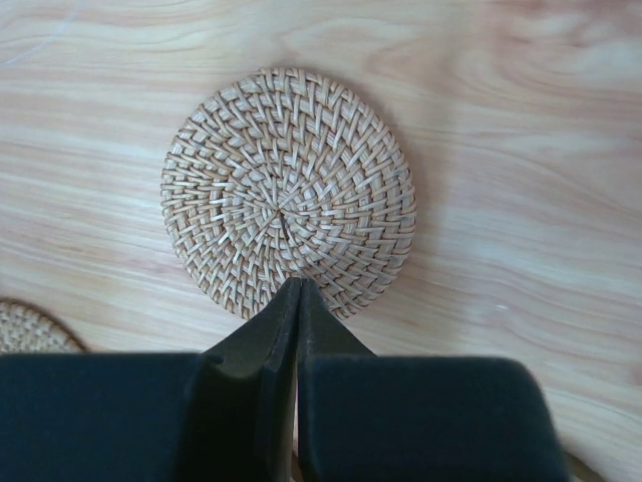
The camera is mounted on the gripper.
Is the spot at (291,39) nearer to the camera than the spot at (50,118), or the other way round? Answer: the spot at (291,39)
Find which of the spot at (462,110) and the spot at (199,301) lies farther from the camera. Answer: the spot at (199,301)
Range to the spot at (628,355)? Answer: ~5.4 inches
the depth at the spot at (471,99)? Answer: ~4.9 inches
